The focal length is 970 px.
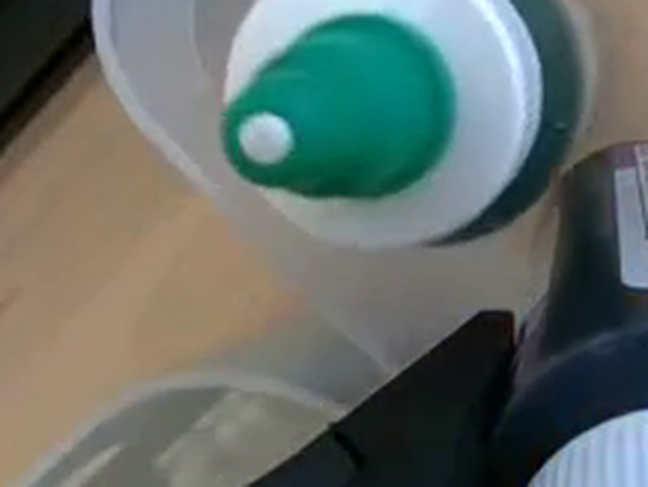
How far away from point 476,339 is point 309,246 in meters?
0.098

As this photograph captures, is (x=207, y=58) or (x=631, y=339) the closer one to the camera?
(x=631, y=339)

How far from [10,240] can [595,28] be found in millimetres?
122

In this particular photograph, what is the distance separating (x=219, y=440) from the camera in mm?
204

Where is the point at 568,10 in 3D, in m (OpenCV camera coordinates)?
(0.044, -0.042, 0.168)

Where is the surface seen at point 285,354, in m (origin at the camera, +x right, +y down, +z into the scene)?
(-0.006, 0.021, 0.199)

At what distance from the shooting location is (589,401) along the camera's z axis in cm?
7.3

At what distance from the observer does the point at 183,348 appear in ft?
0.672

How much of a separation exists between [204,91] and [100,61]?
0.063 ft

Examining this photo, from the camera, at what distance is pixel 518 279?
0.183 m

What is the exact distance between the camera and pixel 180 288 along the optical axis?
20.2 cm

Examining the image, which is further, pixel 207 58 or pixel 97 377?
pixel 97 377

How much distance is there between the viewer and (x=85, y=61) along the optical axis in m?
0.197

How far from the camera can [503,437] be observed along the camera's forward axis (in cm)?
7.8

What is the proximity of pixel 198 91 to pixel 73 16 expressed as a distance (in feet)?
0.081

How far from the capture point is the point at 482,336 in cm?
9.6

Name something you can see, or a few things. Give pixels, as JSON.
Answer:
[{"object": "green-tipped bottle", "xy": [377, 97]}]
